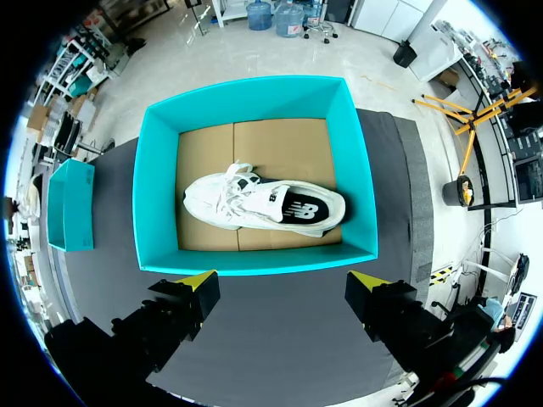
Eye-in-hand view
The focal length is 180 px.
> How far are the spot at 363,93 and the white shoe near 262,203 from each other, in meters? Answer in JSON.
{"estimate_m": 1.561}
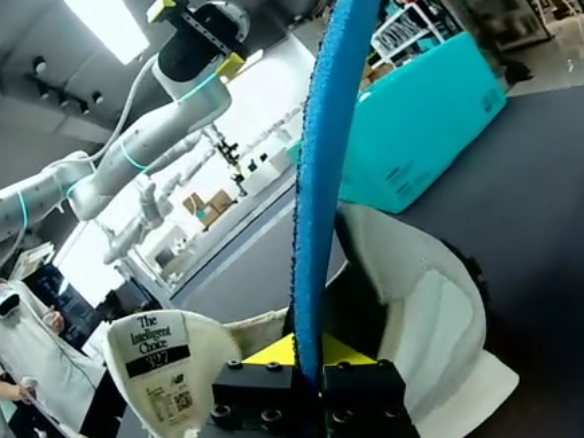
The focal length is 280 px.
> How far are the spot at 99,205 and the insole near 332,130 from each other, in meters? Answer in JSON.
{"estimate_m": 0.695}
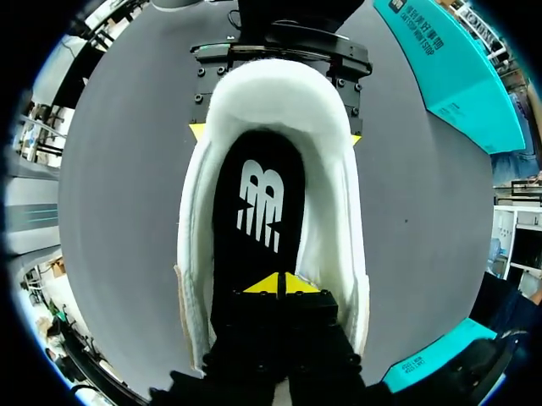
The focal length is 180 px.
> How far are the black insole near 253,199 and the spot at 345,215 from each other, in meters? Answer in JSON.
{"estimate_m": 0.059}
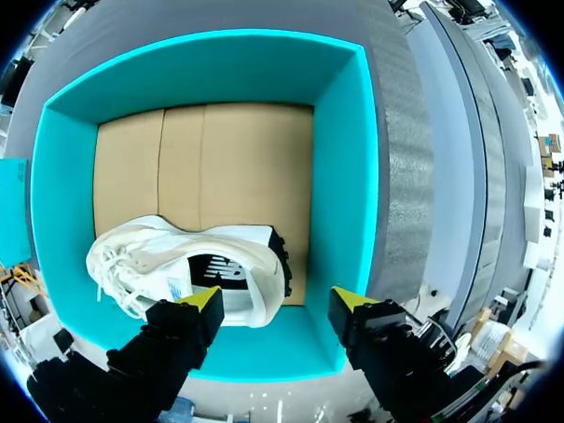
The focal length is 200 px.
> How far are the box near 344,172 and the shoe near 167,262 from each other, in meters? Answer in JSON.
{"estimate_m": 0.173}
